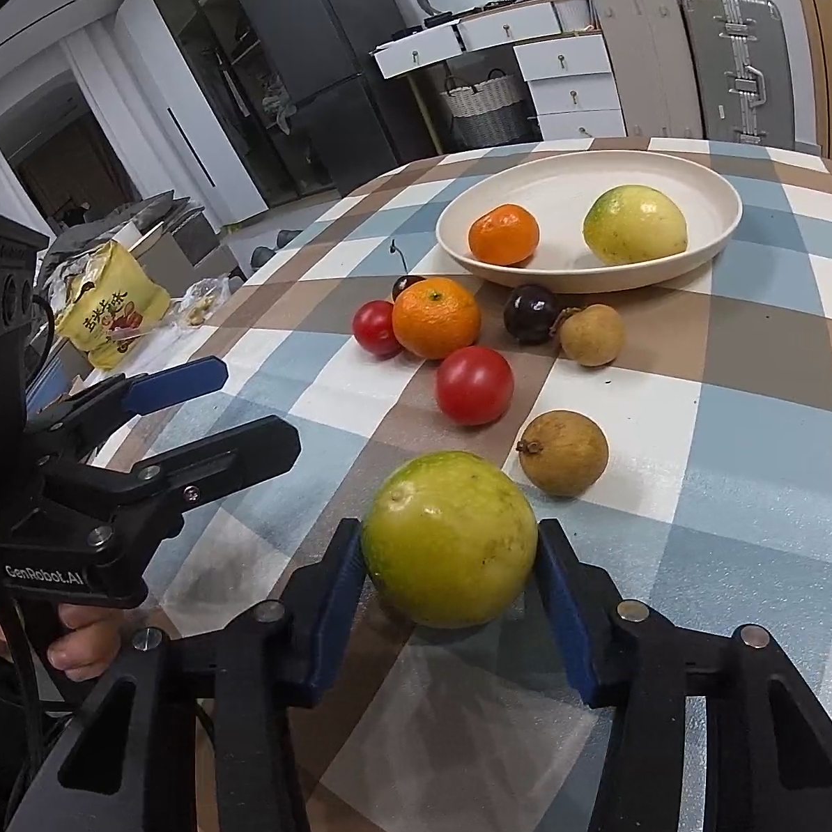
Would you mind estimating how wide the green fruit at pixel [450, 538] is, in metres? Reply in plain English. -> Something like 0.048 m.
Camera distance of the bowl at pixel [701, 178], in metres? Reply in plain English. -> It's roughly 0.279 m from the lens.
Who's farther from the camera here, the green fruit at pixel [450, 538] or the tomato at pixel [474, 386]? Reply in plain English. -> The tomato is farther.
